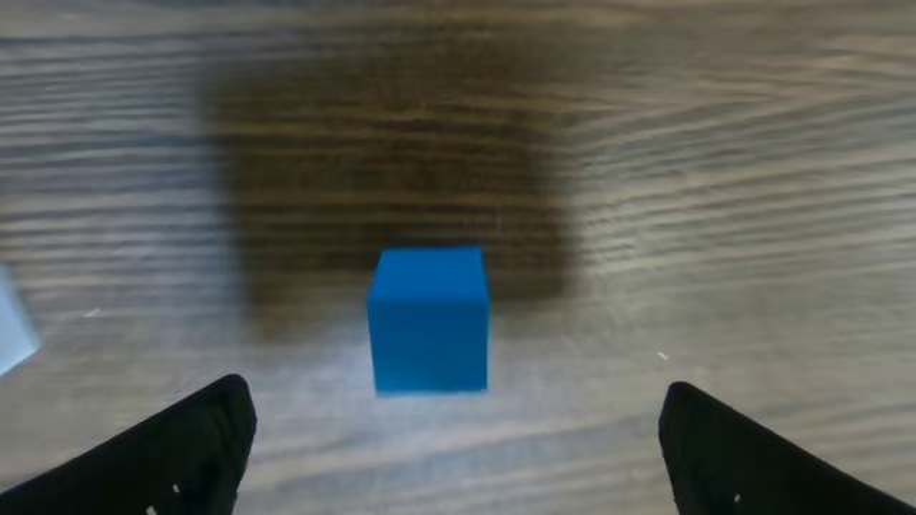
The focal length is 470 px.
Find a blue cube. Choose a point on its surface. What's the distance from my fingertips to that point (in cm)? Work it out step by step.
Where the fingertips would meet: at (460, 401), depth ≈ 9.8 cm
Blue cube: at (427, 302), depth ≈ 9.8 cm
Ahead = object depth - fingertip depth = 9.8 - 9.8 = 0.0 cm
Right of the fingertips ≈ -0.7 cm
Down from the fingertips ≈ -2.1 cm
Total distance = √(ahead² + right² + down²) = √(0.0² + (-0.7)² + (-2.1)²) = 2.2 cm
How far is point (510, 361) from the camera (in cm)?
13.6
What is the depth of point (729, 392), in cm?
14.3
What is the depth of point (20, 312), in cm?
12.4
